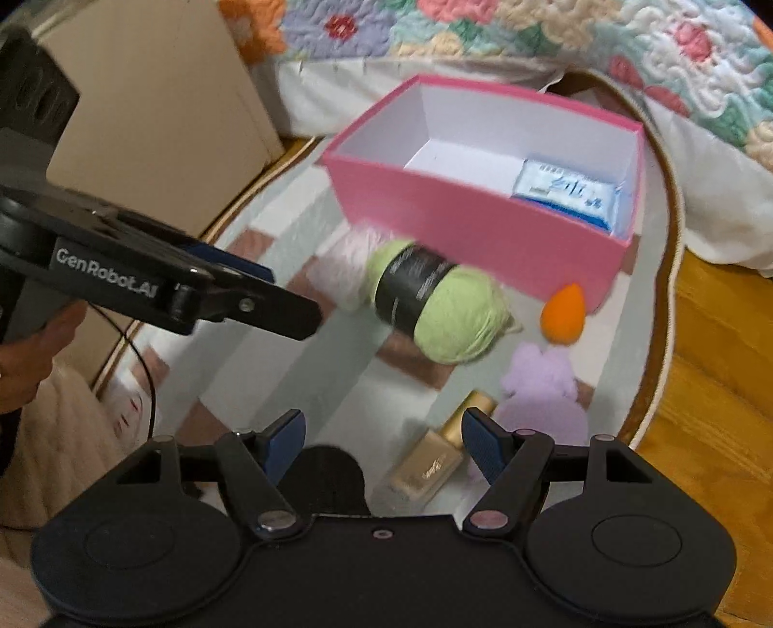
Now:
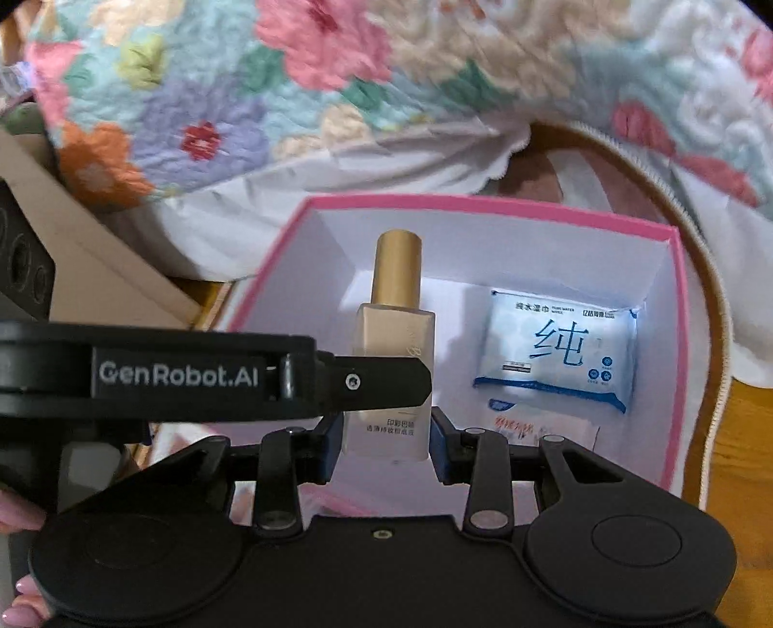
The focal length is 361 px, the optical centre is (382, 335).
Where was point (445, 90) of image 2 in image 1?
[519, 36]
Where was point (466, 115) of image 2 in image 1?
[528, 55]
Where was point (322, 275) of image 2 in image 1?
[411, 126]
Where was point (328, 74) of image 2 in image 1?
[446, 11]
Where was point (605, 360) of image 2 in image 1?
[597, 199]
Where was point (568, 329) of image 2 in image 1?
[574, 182]
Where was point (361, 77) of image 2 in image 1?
[468, 18]
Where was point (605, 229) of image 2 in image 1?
[599, 119]
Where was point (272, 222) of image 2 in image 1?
[374, 95]
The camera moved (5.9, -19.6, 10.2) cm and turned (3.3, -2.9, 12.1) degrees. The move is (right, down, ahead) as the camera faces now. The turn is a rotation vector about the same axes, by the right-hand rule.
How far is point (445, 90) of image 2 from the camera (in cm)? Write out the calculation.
Match in image 1: (519, 36)
Lens distortion: too large to triangulate
Depth by eye ≈ 20.6 cm
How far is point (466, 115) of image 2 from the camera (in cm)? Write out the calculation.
Match in image 1: (528, 55)
Lens distortion: too large to triangulate
Depth by eye ≈ 22.9 cm
